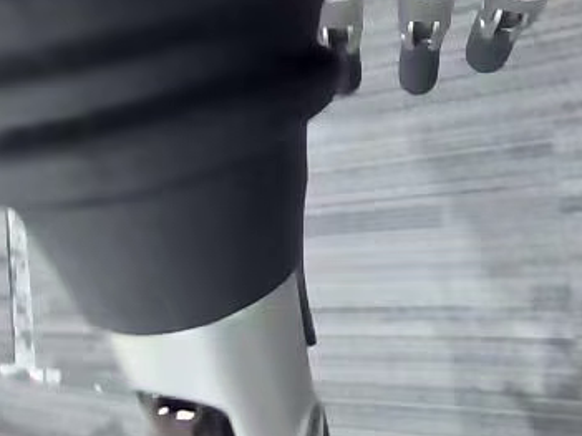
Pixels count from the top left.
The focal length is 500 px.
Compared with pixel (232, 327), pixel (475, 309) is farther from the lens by 506 mm.
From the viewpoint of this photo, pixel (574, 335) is 520 mm away.
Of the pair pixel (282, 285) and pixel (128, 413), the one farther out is pixel (128, 413).
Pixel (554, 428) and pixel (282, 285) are 590 mm apart.
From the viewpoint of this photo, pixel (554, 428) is 536 mm away.
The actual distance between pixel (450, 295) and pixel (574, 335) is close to 142 mm.
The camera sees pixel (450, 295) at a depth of 595 mm.
